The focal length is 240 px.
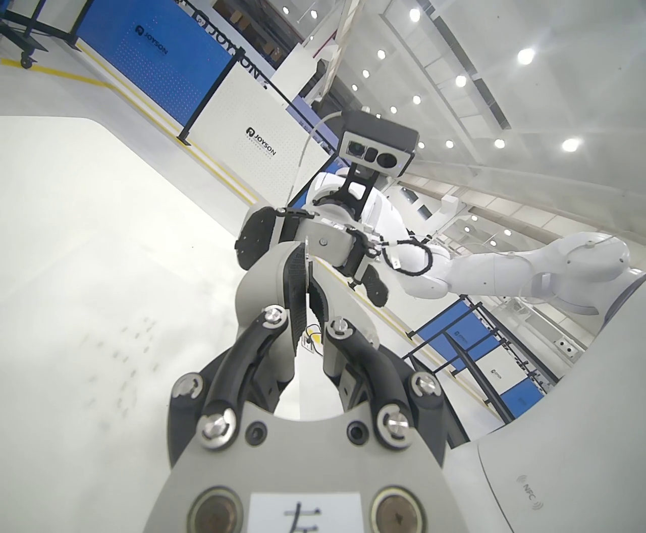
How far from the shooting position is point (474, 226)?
6331 millimetres

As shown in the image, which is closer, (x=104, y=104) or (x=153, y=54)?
(x=104, y=104)

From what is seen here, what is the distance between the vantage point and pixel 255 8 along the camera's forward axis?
5.909m

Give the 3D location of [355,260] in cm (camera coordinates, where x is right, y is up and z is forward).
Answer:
(4.2, 0.7, 24.5)

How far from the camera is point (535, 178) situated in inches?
195.52

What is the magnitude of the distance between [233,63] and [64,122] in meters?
2.825

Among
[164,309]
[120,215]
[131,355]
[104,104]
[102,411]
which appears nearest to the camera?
[102,411]

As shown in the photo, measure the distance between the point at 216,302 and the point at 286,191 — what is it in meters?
2.960

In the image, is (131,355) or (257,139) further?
(257,139)

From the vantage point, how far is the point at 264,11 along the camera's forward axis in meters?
5.956

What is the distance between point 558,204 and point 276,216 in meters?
7.357

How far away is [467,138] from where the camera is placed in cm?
593.9

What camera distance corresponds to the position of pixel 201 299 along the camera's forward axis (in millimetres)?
371

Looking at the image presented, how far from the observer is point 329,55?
603.5 centimetres

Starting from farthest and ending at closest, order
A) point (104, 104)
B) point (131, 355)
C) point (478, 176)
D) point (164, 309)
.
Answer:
point (478, 176)
point (104, 104)
point (164, 309)
point (131, 355)

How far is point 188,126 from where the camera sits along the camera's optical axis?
2713 mm

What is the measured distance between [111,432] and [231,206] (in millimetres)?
2711

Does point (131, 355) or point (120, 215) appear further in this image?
point (120, 215)

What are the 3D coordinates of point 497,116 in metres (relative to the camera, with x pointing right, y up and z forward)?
(4.055, 3.316, 5.046)

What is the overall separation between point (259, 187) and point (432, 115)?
18.665ft

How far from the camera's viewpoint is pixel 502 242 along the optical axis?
19.454ft

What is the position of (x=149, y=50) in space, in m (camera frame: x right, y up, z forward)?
(-1.704, 2.222, 2.278)

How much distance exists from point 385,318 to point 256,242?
423.6 cm
